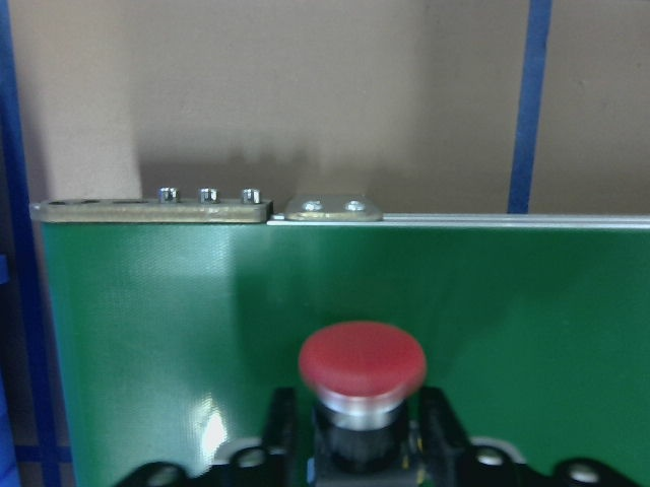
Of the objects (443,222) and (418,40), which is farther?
(418,40)

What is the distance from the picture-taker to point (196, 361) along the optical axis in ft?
0.56

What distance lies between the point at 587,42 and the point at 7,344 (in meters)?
0.32

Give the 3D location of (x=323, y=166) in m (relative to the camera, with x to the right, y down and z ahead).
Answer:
(-0.002, -0.037, 0.222)

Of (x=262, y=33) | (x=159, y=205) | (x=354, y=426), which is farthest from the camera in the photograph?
(x=262, y=33)

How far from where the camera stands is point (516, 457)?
0.593 ft

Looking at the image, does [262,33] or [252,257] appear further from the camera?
[262,33]

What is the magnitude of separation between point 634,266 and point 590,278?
15mm

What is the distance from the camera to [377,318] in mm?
168

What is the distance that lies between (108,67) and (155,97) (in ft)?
0.08

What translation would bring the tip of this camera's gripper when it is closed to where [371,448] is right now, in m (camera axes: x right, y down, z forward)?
(0.000, 0.003, -0.021)

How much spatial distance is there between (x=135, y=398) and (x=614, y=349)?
0.581ft

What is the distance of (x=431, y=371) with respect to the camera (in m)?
0.17

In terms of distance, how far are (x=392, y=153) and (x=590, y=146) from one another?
0.305ft

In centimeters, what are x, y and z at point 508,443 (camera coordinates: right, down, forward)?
(6.9, 7.6, 18.0)

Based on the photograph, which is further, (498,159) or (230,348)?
(498,159)

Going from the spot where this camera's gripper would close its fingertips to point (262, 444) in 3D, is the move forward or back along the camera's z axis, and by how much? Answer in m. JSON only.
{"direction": "back", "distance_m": 0.041}

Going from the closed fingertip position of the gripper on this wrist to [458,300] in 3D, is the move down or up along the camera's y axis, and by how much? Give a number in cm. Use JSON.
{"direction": "up", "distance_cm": 3.8}

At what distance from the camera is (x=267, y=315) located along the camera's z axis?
168mm

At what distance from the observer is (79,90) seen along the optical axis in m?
0.21

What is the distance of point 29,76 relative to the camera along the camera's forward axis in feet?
0.70

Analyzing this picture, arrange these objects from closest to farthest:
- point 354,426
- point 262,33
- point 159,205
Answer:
point 354,426
point 159,205
point 262,33

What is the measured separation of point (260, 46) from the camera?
0.21 metres

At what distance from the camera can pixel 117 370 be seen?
172 millimetres

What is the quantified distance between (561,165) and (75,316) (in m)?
0.22

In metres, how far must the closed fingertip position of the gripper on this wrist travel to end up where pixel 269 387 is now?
0.04

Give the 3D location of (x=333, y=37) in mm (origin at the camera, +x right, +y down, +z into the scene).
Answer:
(3, -93, 210)
